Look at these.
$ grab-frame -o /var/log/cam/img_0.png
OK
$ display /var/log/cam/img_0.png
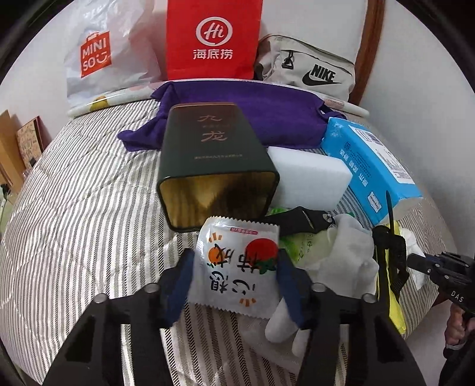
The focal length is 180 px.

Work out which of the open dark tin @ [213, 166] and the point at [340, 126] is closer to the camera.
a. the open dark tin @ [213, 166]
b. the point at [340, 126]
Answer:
a. the open dark tin @ [213, 166]
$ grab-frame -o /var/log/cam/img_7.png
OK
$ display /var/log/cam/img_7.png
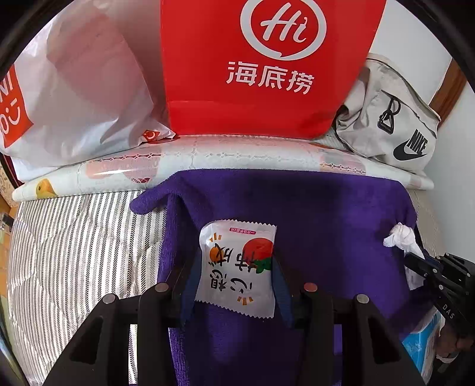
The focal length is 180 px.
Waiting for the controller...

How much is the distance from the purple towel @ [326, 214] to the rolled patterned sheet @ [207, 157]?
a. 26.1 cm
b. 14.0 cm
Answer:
b. 14.0 cm
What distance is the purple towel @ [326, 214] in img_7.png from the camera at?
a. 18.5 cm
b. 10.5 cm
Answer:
a. 18.5 cm
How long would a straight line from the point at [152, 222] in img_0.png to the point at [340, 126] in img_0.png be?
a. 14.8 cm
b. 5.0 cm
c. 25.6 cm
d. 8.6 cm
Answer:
c. 25.6 cm
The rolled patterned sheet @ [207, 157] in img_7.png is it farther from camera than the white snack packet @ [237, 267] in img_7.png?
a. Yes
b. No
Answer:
a. Yes
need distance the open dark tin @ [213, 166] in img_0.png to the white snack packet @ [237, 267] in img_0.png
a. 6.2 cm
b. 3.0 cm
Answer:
a. 6.2 cm
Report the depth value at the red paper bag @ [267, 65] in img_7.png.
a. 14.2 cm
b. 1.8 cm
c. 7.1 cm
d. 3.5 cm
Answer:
a. 14.2 cm
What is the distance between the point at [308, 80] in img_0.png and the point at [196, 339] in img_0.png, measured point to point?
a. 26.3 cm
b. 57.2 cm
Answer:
b. 57.2 cm
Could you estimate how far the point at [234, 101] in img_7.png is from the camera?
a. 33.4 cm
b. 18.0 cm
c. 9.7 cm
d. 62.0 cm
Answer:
b. 18.0 cm
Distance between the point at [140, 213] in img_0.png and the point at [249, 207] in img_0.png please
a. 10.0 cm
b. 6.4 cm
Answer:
a. 10.0 cm
